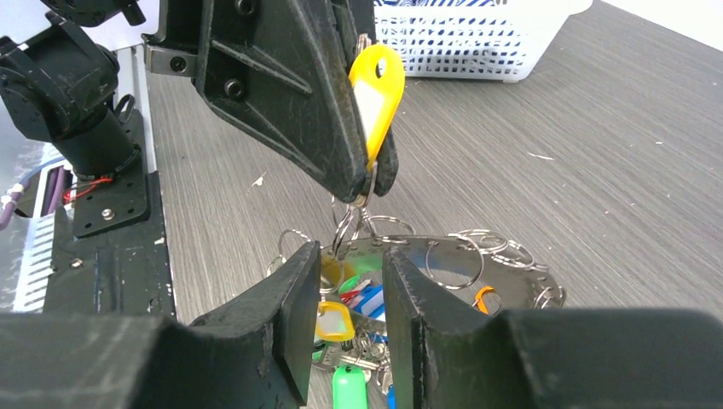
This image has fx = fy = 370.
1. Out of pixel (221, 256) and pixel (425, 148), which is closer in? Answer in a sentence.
Of pixel (221, 256) and pixel (425, 148), the one in front from the camera's view is pixel (221, 256).
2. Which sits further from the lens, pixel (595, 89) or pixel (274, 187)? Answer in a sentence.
In this photo, of pixel (274, 187) and pixel (595, 89), the more distant one is pixel (595, 89).
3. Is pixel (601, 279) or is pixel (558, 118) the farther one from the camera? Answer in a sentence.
Of pixel (601, 279) and pixel (558, 118), the more remote from the camera is pixel (558, 118).
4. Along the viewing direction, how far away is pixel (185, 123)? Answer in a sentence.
From the viewpoint of this photo, pixel (185, 123) is 46.2 cm away.
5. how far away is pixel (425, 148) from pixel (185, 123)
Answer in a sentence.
The 3D distance between pixel (185, 123) and pixel (425, 148) comes to 30.0 cm.
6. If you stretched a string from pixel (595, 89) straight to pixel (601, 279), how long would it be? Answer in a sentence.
The vector from pixel (595, 89) to pixel (601, 279) has a length of 27.3 cm.
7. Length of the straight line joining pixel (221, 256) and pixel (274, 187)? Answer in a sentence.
The estimated distance from pixel (274, 187) to pixel (221, 256) is 8.8 cm.
